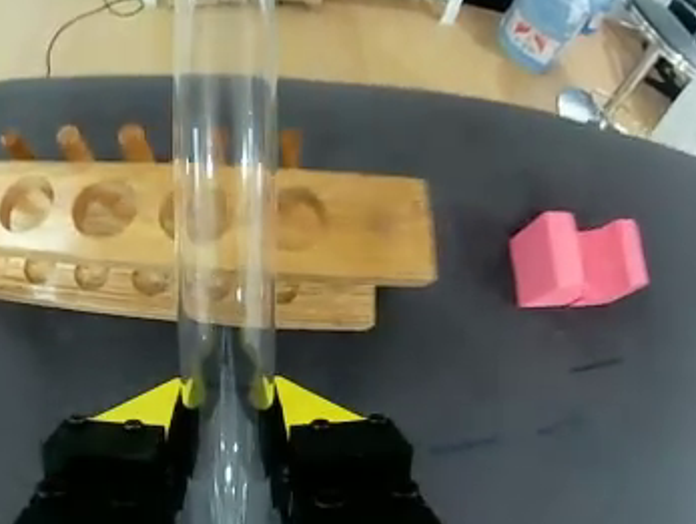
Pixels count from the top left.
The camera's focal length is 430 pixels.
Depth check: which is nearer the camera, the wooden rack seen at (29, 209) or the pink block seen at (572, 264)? The wooden rack
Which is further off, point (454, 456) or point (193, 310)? Point (454, 456)
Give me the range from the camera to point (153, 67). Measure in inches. Approximately 45.2 inches
